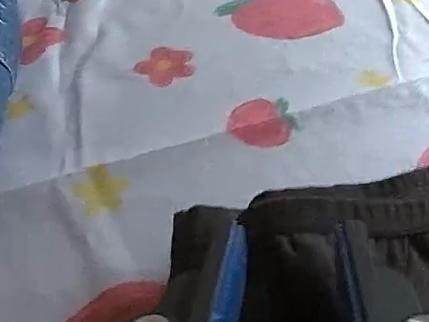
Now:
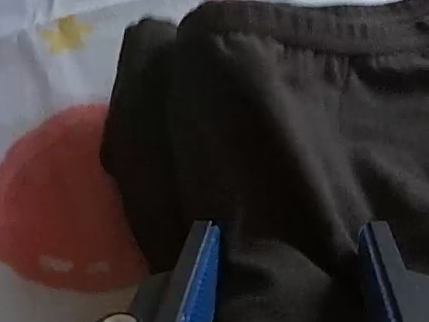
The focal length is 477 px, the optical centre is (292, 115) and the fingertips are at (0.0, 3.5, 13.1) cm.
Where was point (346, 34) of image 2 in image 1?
[405, 215]
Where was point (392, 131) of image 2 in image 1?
out of view
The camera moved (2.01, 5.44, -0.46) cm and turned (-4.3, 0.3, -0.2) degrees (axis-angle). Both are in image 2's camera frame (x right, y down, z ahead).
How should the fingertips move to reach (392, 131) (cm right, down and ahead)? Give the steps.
Same point in image 1: out of view, so can't triangulate
Depth ≈ 15.7 cm
Right of the camera = (x - centre x) · depth / focal length = (392 - 292) · 15.7 / 477 = 3.3 cm
Down from the camera = (y - centre y) · depth / focal length = (131 - 115) · 15.7 / 477 = 0.5 cm
From the fingertips = (right, down, depth) - fingertips = (3.3, 0.5, 15.7) - (0.0, 3.5, 13.1) = (3.3, -3.0, 2.6) cm
Between the fingers? no
